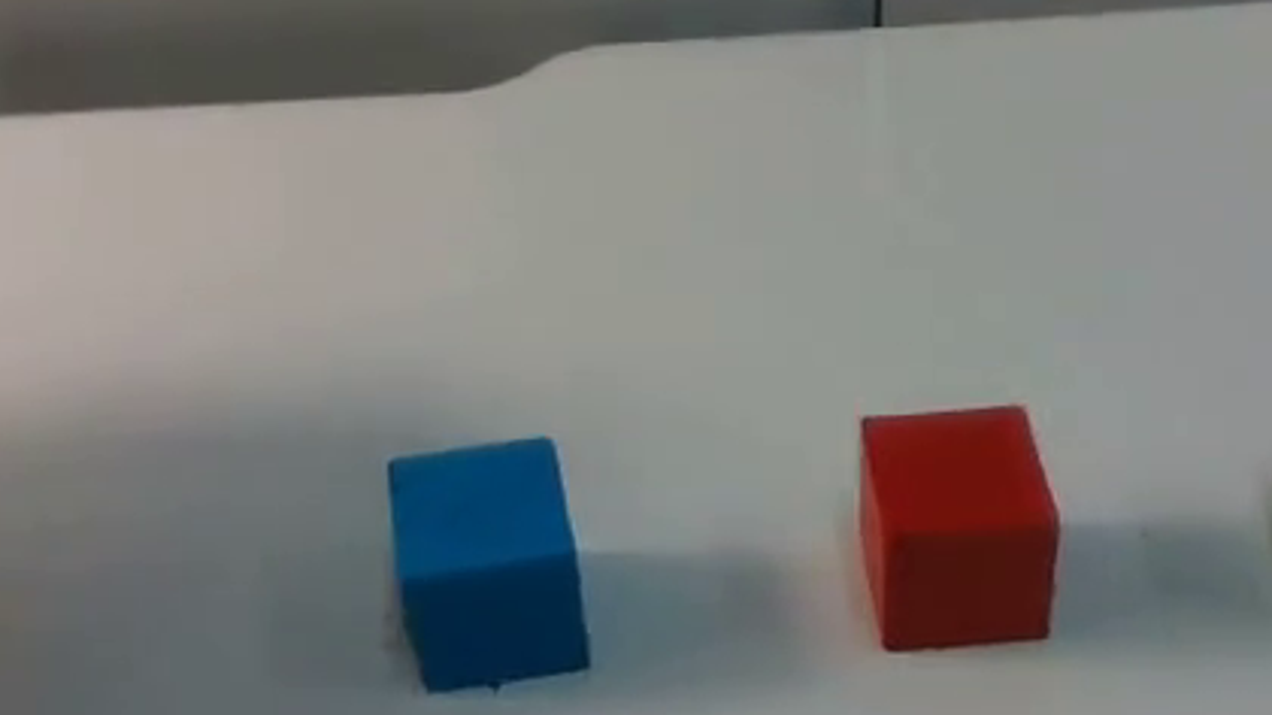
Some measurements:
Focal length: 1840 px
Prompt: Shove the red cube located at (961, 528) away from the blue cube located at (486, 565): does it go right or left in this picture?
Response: Right

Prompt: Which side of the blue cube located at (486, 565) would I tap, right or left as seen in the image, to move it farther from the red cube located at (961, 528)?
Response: Right

